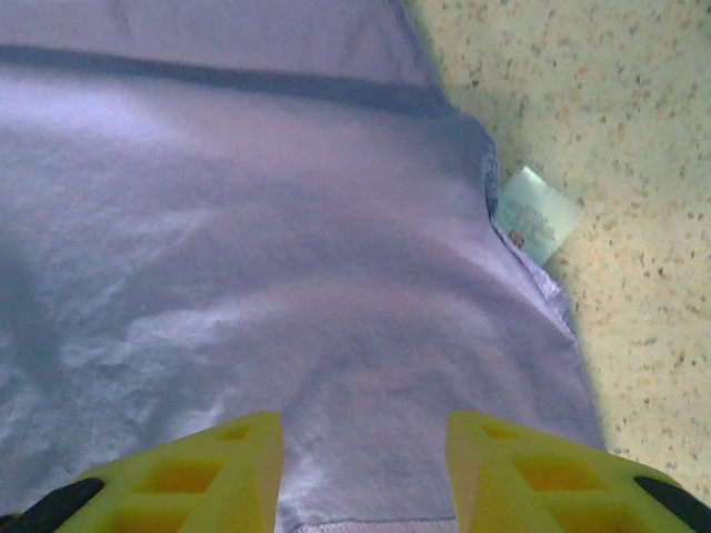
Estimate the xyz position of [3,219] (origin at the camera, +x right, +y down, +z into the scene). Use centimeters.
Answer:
(-21.3, -3.1, 26.0)

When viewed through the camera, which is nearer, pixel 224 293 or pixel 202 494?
pixel 202 494

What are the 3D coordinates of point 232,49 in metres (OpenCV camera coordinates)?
(-0.060, -0.108, 0.210)

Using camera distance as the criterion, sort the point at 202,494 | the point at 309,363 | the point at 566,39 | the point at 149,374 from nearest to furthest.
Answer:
the point at 202,494, the point at 566,39, the point at 309,363, the point at 149,374

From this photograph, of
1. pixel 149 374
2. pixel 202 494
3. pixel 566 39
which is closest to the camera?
pixel 202 494

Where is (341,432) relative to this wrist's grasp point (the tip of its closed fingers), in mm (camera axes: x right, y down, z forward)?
(-9, 43, 115)

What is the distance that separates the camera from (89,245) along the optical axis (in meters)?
0.24

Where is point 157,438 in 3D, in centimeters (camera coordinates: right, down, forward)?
(-11.1, 9.3, 23.9)

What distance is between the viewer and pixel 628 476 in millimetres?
63

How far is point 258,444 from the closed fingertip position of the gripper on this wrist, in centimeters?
2.6

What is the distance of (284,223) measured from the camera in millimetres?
208

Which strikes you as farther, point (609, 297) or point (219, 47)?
point (219, 47)

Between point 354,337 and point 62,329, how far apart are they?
179 millimetres

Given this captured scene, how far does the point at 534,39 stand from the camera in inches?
6.77

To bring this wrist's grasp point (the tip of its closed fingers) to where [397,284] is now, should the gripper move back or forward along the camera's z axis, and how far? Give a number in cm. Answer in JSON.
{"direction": "forward", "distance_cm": 10.2}

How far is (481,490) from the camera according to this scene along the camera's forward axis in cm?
6.9

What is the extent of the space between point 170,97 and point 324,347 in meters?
0.15

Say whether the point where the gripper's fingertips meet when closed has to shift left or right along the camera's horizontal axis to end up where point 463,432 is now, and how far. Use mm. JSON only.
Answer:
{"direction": "right", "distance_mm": 18}

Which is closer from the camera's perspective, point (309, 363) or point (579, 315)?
point (579, 315)

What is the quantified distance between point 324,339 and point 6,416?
0.732 feet

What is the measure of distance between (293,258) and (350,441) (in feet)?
0.30

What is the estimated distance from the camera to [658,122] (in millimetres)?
162

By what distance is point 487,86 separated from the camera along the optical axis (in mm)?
178

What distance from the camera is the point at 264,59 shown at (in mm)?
205

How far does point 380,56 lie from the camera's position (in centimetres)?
19.0

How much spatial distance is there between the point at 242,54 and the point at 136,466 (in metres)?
0.20

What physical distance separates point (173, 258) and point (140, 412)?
9.0cm
